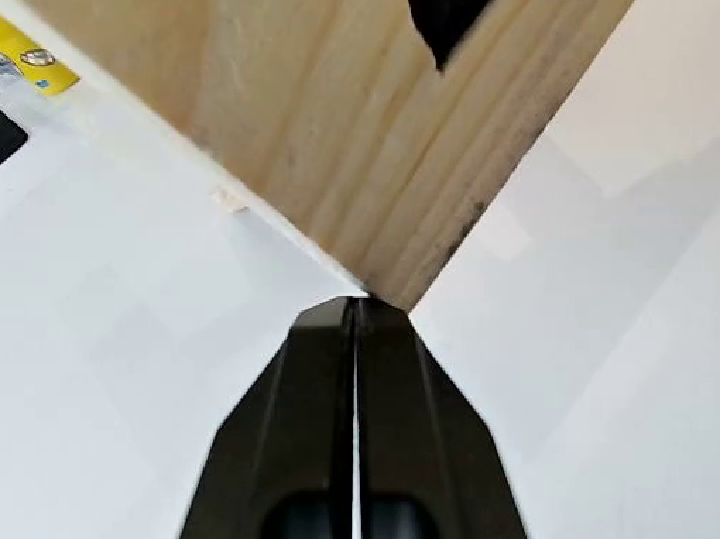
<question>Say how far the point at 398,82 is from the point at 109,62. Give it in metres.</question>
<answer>I'd say 0.050 metres.</answer>
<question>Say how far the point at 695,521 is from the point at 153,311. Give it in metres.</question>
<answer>I'd say 0.266 metres.</answer>
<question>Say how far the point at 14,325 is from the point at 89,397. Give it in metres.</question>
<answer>I'd say 0.104 metres.</answer>
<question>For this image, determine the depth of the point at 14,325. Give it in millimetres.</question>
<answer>284 millimetres or so.</answer>
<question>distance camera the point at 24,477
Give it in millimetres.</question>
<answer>Around 214 millimetres.</answer>
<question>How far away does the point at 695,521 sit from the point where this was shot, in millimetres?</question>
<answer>Estimated at 137 millimetres.</answer>
